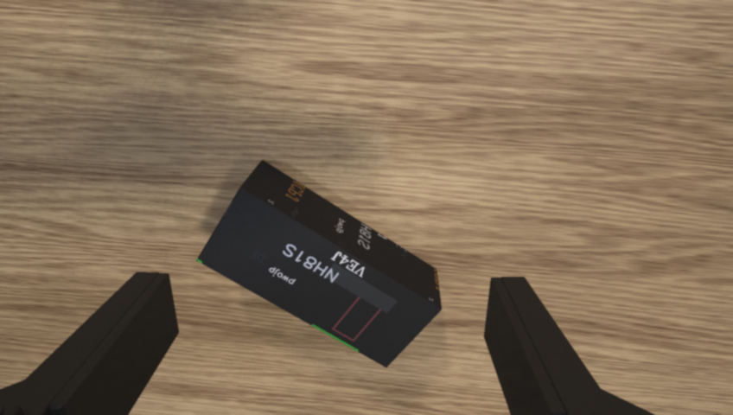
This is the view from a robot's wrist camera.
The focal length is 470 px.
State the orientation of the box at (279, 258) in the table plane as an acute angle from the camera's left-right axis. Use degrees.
about 34°
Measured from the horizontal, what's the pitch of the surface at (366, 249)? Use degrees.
about 90°
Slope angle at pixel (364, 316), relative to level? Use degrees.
about 0°
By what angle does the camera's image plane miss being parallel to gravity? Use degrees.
about 64°
